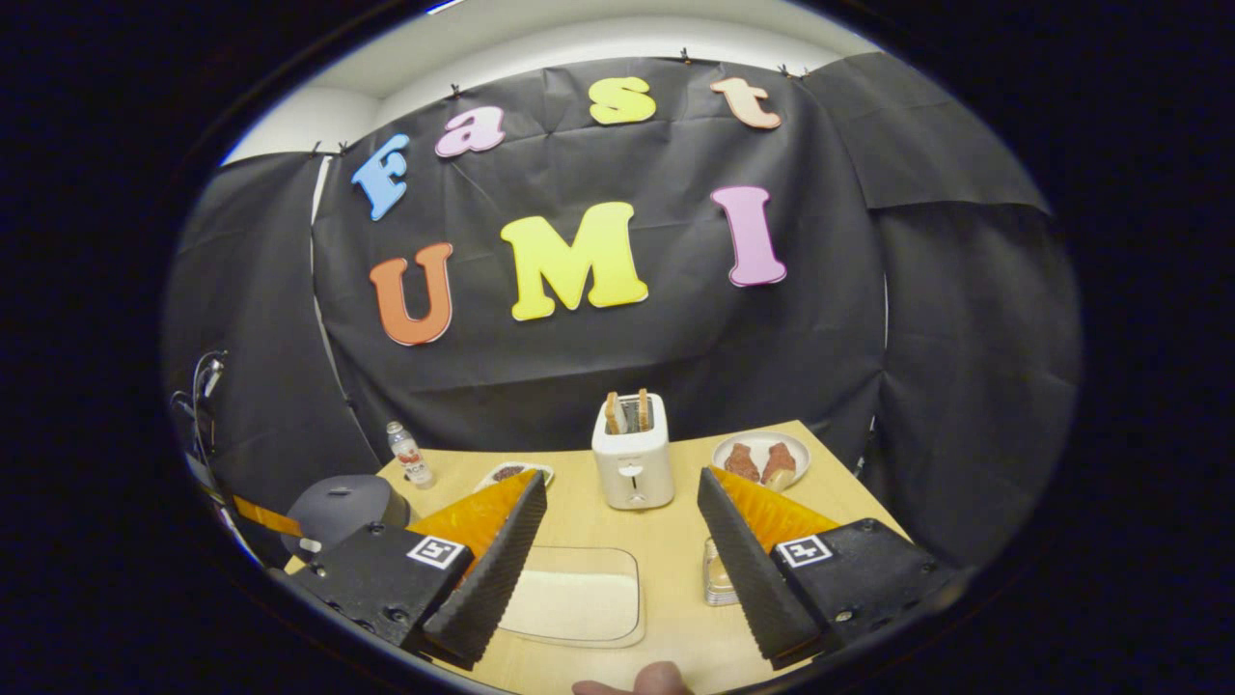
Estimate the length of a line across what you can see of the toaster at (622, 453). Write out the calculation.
Physical span ~ 11.5 cm
Edges: (595, 457), (667, 449)
Span in the image = sqrt((667 - 595)**2 + (457 - 449)**2) = 72 px
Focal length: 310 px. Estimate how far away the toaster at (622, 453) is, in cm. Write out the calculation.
Distance from the camera = focal length * physical span / span in the image = 310 * 11.5 / 72 = 49.5 cm
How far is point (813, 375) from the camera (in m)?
0.81
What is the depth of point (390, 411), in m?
0.82
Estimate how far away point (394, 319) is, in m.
0.76
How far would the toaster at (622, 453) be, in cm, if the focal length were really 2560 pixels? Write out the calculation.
Distance from the camera = focal length * physical span / span in the image = 2560 * 11.5 / 72 = 408.9 cm
